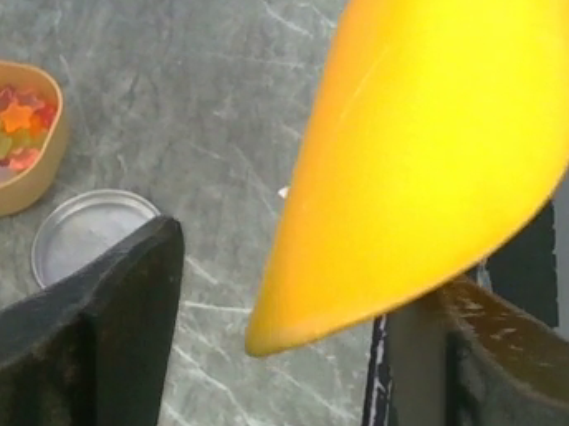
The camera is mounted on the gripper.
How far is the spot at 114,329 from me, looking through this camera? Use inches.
The spot at 114,329 is at a depth of 3.9 inches.
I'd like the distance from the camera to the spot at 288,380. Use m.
The distance from the camera to the spot at 288,380 is 0.441 metres.
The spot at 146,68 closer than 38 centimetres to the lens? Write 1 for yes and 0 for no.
0
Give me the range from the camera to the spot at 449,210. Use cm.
From where the picture was taken, the spot at 449,210 is about 10.2 centimetres away.
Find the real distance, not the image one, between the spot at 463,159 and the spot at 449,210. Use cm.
Between the spot at 463,159 and the spot at 449,210, the distance is 0.9 centimetres.
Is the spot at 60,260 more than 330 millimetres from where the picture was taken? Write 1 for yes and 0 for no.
1
